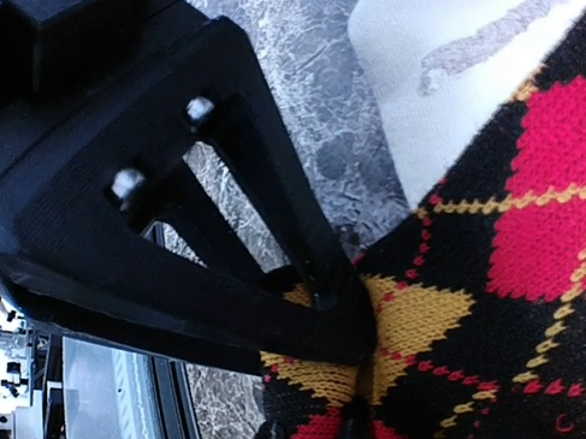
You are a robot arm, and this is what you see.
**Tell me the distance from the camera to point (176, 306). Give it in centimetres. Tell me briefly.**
Estimated at 6.2 centimetres.

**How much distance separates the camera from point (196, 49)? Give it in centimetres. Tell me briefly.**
7.0 centimetres.

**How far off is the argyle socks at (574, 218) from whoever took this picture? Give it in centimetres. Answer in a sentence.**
I'd estimate 5.0 centimetres.

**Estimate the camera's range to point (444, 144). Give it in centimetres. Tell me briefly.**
9.4 centimetres, roughly.

